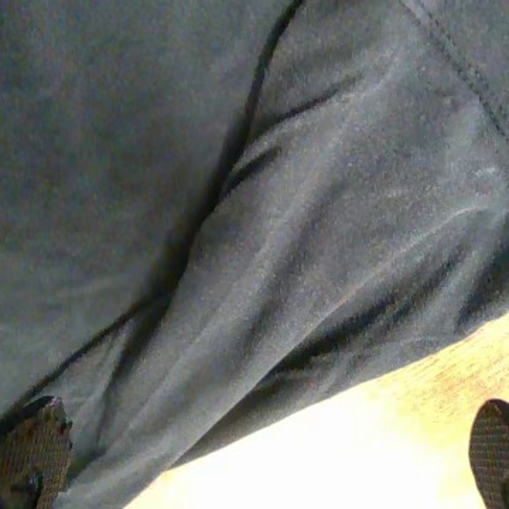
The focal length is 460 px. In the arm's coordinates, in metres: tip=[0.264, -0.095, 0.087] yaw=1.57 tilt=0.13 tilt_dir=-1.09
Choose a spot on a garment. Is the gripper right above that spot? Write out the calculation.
Garment: at (187, 207)
Going straight down, the gripper lands at: (300, 224)
Offset right in the picture: about -0.046 m
Offset up in the picture: about 0.004 m
Picture right, in the arm's axes = (cos(yaw), sin(yaw)) = (cos(1.57), sin(1.57)) = (0.001, 1.000)
Picture up, in the arm's axes = (-sin(yaw), cos(yaw)) = (-1.000, 0.001)
Move = offset right * picture right + offset up * picture up = -0.046 * (0.001, 1.000) + 0.004 * (-1.000, 0.001) = (-0.004, -0.046) m
Target = tip + move = (0.264, -0.095) + (-0.004, -0.046) = (0.260, -0.141) m
Length of the move = sqrt((-0.004)^2 + (-0.046)^2) = 0.046 m
Lined up (within 0.02 m)? 0.046 >= 0.02, so no
